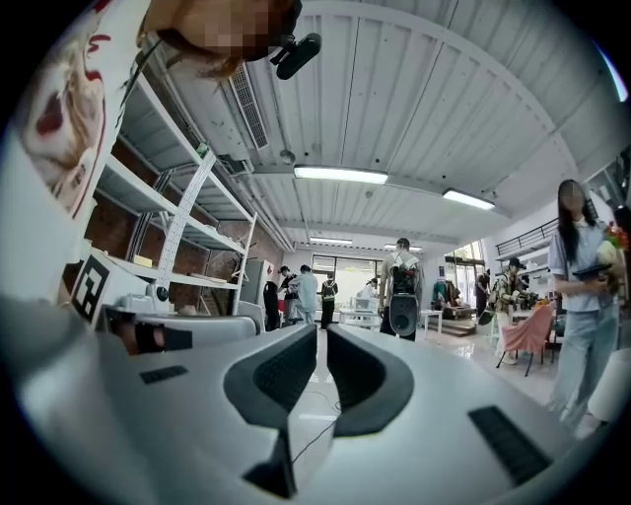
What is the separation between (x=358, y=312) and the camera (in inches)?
99.40

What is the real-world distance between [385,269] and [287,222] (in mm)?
3058

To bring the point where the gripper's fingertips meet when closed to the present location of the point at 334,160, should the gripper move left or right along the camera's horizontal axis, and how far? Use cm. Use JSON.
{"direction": "right", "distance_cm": 21.3}

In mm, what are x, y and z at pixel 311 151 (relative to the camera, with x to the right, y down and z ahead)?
(-143, -1443, 1904)

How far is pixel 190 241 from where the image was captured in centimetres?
152.5

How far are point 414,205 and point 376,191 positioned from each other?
0.965 metres

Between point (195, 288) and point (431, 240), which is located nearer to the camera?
point (195, 288)

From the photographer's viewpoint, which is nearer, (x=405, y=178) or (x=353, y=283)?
(x=405, y=178)

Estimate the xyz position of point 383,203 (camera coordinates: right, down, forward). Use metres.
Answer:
(1.297, -1.001, 2.901)

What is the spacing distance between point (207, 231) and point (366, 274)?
4.887 meters

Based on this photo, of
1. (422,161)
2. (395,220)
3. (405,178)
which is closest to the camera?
(422,161)

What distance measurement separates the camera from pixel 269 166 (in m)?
2.188

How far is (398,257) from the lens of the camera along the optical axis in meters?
1.721

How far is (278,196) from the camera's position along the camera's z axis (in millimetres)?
3070

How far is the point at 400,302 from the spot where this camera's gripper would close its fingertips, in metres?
1.708

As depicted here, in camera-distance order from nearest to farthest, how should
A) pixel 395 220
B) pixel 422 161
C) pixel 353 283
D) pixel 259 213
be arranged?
pixel 422 161
pixel 259 213
pixel 395 220
pixel 353 283

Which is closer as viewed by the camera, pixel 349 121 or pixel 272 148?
pixel 349 121

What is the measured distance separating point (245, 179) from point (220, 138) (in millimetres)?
750

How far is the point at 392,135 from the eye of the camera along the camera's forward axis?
4.871 feet

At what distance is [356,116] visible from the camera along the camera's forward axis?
1.348 m

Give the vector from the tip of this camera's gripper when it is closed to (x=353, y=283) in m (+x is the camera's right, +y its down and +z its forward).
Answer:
(1.146, 1.074, 4.981)

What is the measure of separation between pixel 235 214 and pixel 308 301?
1829 millimetres

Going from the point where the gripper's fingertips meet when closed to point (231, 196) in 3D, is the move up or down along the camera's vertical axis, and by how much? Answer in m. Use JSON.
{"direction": "up", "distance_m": 0.627}

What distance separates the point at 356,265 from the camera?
17.150 feet

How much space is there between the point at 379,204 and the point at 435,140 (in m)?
1.680

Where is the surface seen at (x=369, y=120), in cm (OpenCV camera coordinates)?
(56.5, -153.6, 136.8)

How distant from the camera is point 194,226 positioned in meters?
0.990
